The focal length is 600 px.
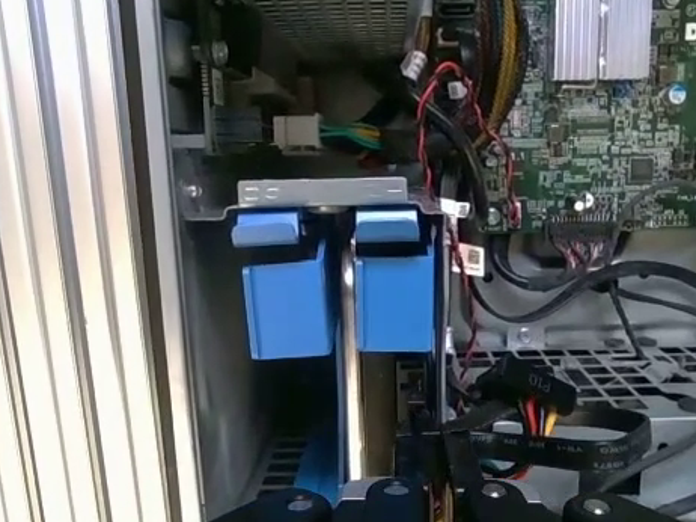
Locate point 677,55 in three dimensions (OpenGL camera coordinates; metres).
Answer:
(0.155, 0.097, -0.272)

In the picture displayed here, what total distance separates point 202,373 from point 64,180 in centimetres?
19.2

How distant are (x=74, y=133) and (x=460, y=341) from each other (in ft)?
0.736

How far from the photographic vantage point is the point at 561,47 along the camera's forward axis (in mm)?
270

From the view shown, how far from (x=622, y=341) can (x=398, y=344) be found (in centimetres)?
19.4

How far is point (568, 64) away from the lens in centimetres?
27.1

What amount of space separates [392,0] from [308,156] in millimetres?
64

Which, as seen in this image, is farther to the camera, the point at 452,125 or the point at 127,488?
the point at 127,488

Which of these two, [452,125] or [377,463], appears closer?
[377,463]

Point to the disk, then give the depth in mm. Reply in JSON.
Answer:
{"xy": [393, 305], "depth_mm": 160}

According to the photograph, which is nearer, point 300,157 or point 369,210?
point 369,210

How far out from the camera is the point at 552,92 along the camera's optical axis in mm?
279

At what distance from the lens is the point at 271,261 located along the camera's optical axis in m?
0.166

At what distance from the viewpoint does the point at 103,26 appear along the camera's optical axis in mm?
306

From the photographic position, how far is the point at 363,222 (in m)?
0.152

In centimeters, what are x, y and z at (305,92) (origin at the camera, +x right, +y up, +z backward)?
(-1.9, 7.7, -27.5)

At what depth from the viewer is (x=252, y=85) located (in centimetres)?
18.5

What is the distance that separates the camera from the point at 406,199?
0.156 meters
